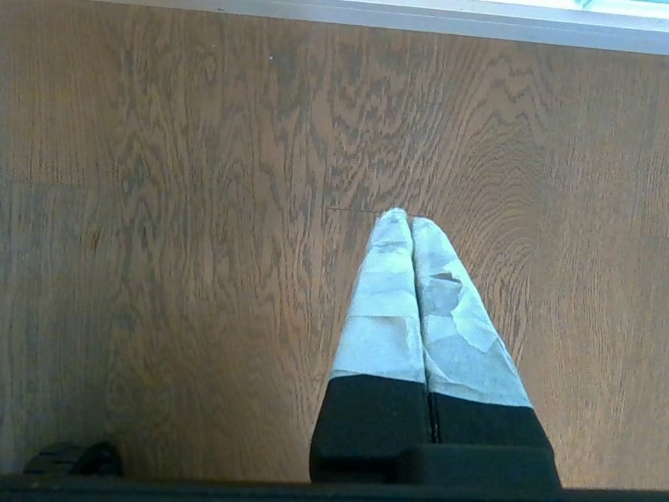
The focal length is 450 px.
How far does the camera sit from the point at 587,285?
56.6cm

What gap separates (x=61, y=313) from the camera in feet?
1.971

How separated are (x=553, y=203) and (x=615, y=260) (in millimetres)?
114

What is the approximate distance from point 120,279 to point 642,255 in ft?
2.238

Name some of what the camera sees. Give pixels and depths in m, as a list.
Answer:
- wooden floor (127,210): 0.586 m

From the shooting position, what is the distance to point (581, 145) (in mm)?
549

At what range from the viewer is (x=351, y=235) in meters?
0.573

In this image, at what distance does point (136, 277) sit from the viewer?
0.592 m

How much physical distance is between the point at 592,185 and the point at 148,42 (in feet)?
1.929

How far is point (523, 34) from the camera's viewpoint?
1.733 feet

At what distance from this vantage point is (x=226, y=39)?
22.06 inches

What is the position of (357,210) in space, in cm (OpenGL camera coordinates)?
(3.1, 5.1, -57.0)

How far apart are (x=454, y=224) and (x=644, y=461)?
1.402 ft

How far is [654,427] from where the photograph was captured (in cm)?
57.8

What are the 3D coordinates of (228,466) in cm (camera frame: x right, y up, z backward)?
(-14.0, -28.9, -60.6)
